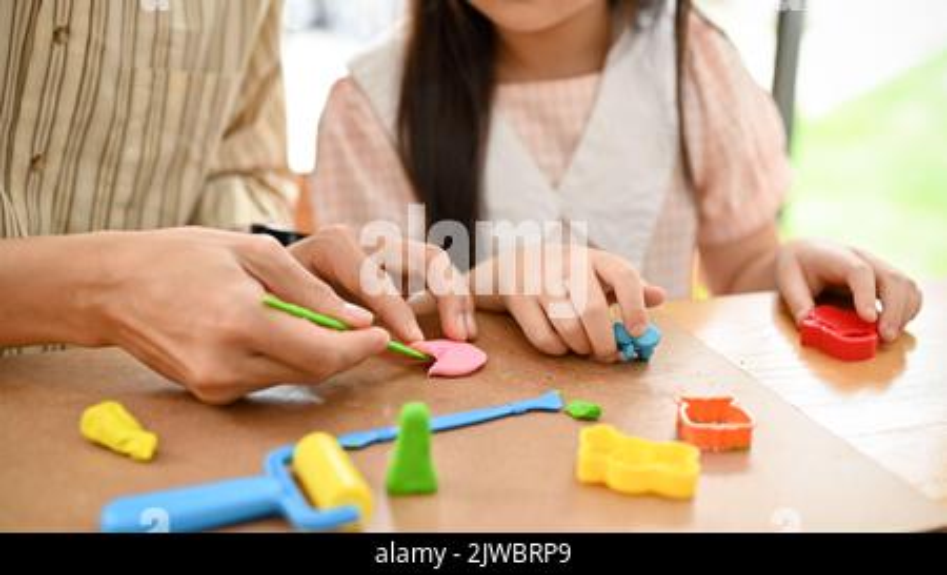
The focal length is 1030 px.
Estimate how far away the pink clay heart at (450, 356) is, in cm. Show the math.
Edges: (417, 349), (482, 350)
True span parallel to the image plane ≈ 4.6 cm
Span in the image = √((482 - 417)² + (350 - 349)²) = 65 px
Distance = focal length × true span / span in the image = 1030 × 4.6 / 65 = 72.9 cm
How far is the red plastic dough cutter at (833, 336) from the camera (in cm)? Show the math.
Edges: (803, 319), (877, 350)
True span parallel to the image plane ≈ 6.2 cm
Span in the image = √((877 - 803)² + (350 - 319)²) = 80 px
Distance = focal length × true span / span in the image = 1030 × 6.2 / 80 = 79.8 cm
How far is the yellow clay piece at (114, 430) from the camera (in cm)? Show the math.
Edges: (81, 413), (158, 447)
True span parallel to the image plane ≈ 4.8 cm
Span in the image = √((158 - 81)² + (447 - 413)²) = 84 px
Distance = focal length × true span / span in the image = 1030 × 4.8 / 84 = 58.9 cm
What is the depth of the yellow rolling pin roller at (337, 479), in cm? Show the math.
Edges: (300, 438), (363, 525)
True span parallel to the image plane ≈ 5.6 cm
Span in the image = √((363 - 300)² + (525 - 438)²) = 107 px
Distance = focal length × true span / span in the image = 1030 × 5.6 / 107 = 53.9 cm
